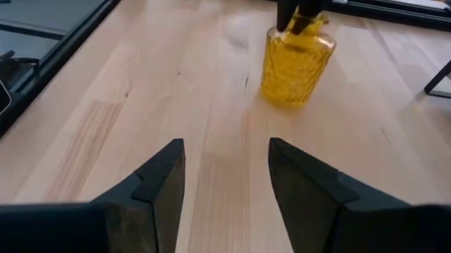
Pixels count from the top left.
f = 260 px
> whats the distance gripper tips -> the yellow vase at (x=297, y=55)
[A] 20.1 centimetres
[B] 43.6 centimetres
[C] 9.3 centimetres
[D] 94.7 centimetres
[A] 20.1 centimetres
